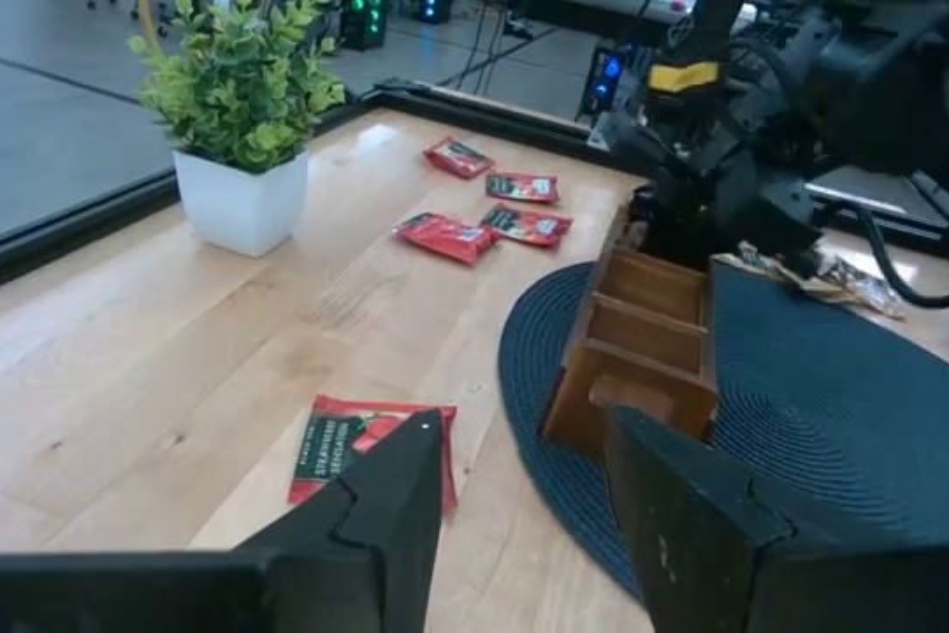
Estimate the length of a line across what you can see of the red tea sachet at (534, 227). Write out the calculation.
True size ≈ 7.2 cm
Edge pixels: (486, 217), (563, 234)
Size in the image = √((563 - 486)² + (234 - 217)²) = 79 px
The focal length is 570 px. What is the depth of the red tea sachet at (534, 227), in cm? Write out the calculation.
Depth = focal length · true size / size in the image = 570 · 7.2 / 79 = 51.9 cm
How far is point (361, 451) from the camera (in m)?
0.280
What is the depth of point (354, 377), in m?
0.327
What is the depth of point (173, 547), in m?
0.229
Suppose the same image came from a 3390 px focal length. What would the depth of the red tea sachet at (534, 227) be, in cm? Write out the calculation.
Depth = focal length · true size / size in the image = 3390 · 7.2 / 79 = 309.0 cm
